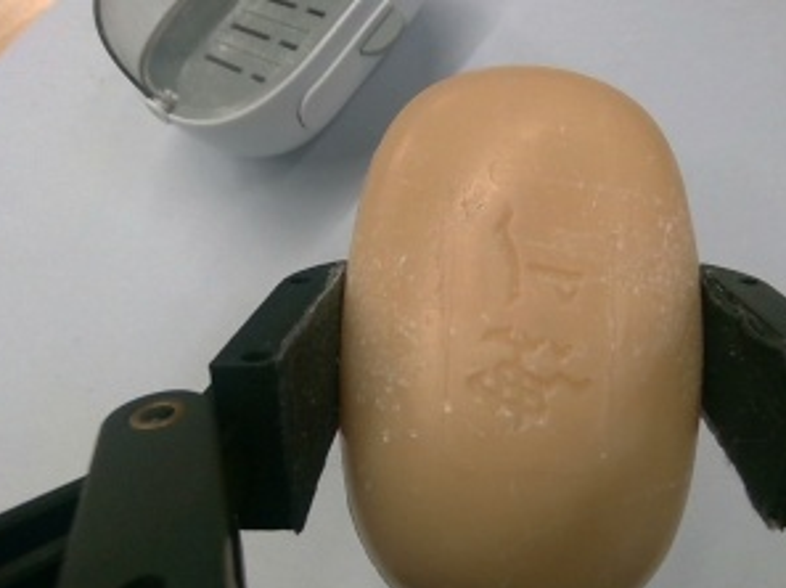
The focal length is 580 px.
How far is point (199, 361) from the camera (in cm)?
21.9
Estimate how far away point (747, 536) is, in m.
0.184
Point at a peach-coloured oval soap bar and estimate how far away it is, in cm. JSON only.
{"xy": [522, 319], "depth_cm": 7.8}
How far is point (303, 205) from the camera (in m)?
0.231
